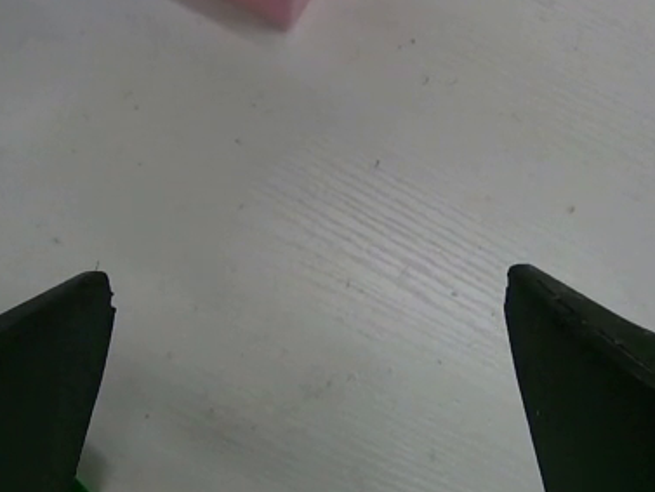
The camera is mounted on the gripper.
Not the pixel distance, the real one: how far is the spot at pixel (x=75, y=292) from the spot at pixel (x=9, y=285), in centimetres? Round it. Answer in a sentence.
As the crow flies, the spot at pixel (x=75, y=292) to the spot at pixel (x=9, y=285) is 17 centimeters.

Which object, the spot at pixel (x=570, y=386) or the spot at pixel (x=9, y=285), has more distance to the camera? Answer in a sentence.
Of the spot at pixel (x=570, y=386) and the spot at pixel (x=9, y=285), the one farther from the camera is the spot at pixel (x=9, y=285).

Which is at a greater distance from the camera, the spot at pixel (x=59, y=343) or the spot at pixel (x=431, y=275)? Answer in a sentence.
Comparing how far the spot at pixel (x=59, y=343) and the spot at pixel (x=431, y=275) are from the camera, the farther is the spot at pixel (x=431, y=275).

